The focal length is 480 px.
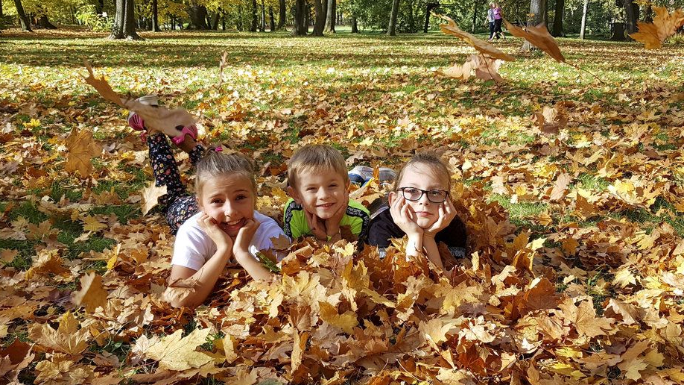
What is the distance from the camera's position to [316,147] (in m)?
2.96

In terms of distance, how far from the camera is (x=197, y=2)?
3200 cm

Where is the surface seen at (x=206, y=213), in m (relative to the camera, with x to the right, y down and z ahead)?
(-0.77, 0.12, 2.74)

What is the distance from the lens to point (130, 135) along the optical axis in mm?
5880

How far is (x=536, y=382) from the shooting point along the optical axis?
188 cm

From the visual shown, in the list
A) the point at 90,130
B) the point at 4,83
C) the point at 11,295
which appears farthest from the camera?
the point at 4,83

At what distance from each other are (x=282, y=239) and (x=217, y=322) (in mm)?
593

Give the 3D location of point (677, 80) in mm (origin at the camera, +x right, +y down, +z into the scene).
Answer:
(5813, -1929, 8190)

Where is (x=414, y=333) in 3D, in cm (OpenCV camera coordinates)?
(33, 64, 219)

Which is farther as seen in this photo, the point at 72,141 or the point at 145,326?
the point at 72,141

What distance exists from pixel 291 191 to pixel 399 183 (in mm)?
671

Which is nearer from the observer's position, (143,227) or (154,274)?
(154,274)

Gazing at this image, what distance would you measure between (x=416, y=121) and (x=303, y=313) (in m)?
4.59

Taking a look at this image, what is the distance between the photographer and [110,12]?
33.5m

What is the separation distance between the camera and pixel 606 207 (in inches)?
143

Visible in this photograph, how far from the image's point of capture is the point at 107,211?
3914 millimetres

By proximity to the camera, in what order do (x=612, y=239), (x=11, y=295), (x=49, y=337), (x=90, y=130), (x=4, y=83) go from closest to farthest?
(x=49, y=337) → (x=11, y=295) → (x=612, y=239) → (x=90, y=130) → (x=4, y=83)

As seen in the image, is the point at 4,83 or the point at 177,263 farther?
the point at 4,83

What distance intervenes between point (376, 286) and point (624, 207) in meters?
2.26

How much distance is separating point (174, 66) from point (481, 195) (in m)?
9.89

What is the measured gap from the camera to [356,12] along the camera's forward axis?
132 feet

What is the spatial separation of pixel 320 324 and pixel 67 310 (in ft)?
4.54

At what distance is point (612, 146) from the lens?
4.78 metres
